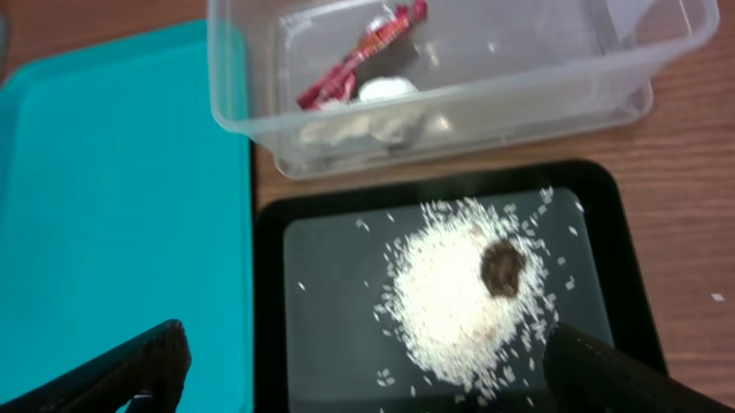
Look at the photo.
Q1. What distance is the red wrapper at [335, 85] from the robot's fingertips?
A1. 27.0 cm.

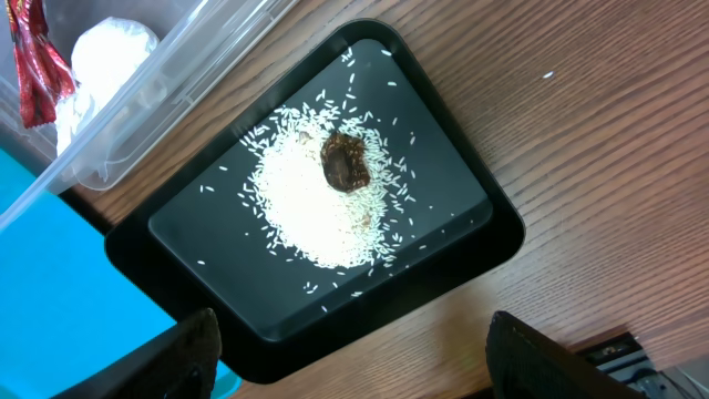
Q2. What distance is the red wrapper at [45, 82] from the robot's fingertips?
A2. 26.8 cm.

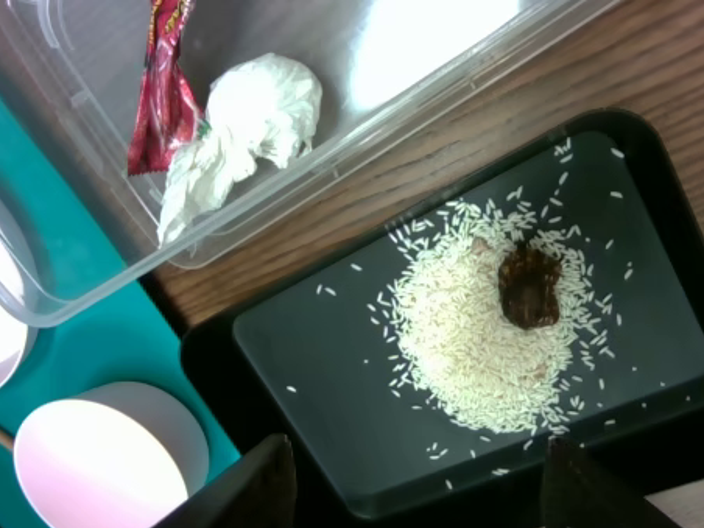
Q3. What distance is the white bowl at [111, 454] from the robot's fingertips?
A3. 29.6 cm.

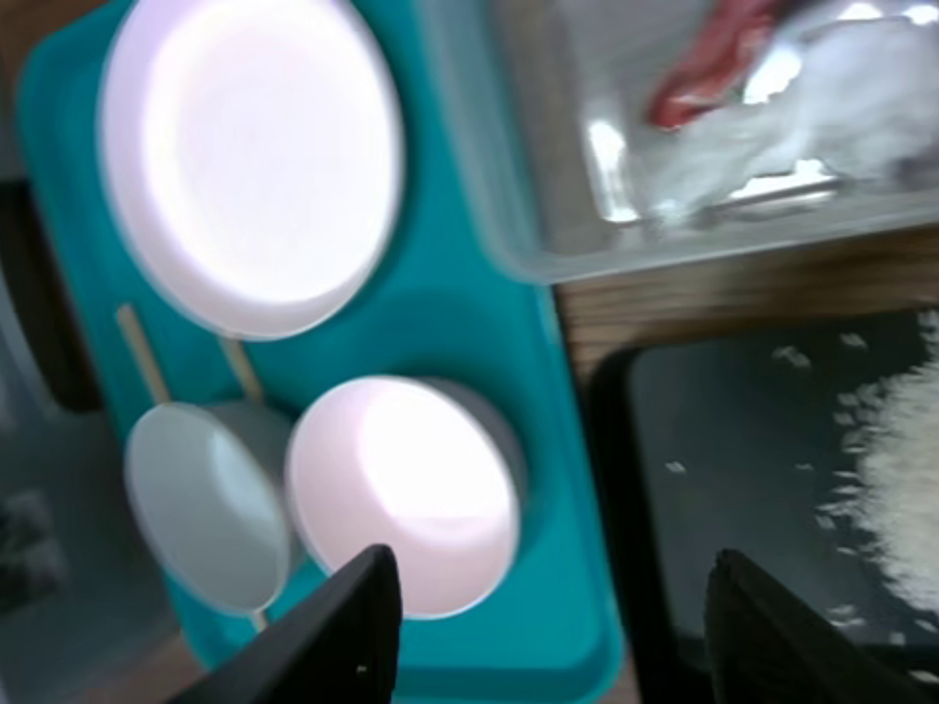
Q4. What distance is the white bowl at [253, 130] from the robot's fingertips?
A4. 32.1 cm.

